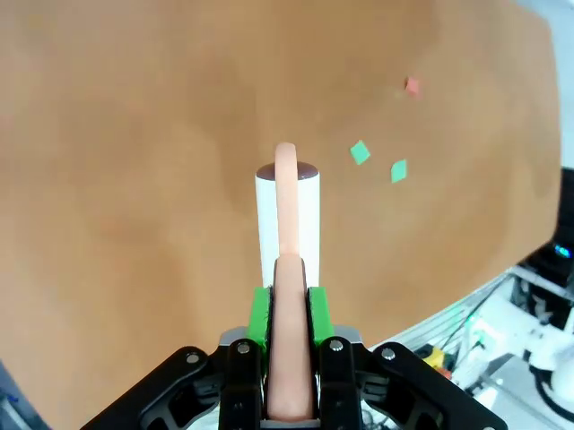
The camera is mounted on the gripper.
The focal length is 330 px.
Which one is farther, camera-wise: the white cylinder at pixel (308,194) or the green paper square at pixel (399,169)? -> the green paper square
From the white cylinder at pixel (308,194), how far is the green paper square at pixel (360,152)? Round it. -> 9 in
